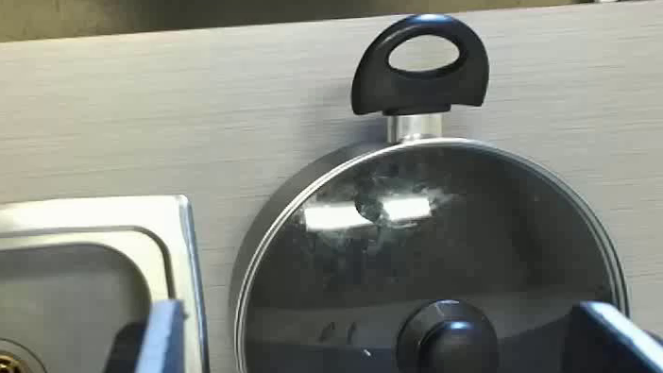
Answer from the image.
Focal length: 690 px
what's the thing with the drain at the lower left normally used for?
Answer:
washing dishes
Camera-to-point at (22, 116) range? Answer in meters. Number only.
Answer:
0.510
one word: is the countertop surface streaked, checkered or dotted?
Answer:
streaked
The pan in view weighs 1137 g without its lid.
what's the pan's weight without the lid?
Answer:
1137 g
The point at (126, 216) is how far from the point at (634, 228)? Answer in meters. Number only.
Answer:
0.403
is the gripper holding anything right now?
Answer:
No, its fingers are open and don't appear to be holding anything.
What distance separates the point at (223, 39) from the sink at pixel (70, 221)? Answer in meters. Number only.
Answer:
0.183
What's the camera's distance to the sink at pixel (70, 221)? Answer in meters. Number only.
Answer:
0.518
